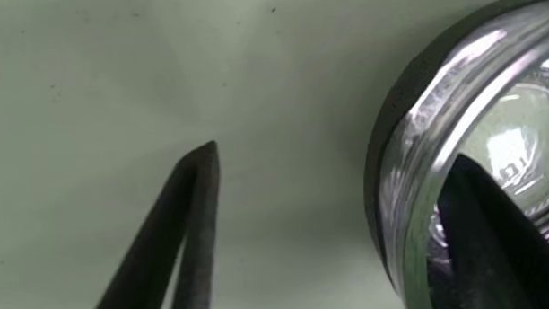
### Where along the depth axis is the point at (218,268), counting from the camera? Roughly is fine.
0.14 m

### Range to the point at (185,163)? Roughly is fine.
0.13 m

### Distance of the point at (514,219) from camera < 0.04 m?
No

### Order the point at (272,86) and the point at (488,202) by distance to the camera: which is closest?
The point at (488,202)

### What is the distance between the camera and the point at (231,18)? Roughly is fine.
0.13 m

